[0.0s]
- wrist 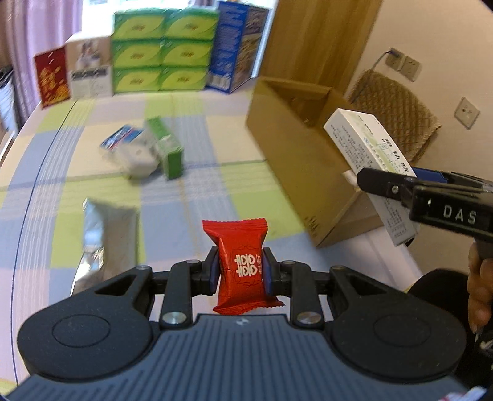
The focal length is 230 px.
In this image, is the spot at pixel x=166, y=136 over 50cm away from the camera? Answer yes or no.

no

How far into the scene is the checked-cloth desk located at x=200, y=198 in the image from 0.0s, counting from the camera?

36.1cm

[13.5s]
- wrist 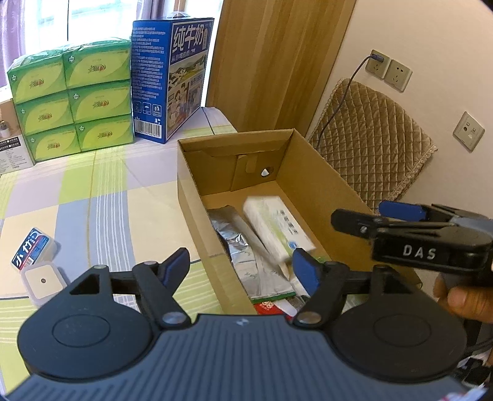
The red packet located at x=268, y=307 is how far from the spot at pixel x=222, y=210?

16.5cm

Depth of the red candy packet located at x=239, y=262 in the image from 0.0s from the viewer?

12.9cm

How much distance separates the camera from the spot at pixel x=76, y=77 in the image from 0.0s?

40.7cm

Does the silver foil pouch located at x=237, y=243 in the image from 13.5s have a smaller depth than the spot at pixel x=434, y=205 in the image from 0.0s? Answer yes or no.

no

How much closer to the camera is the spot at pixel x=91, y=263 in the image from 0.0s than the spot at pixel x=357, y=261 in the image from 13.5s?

13.0cm

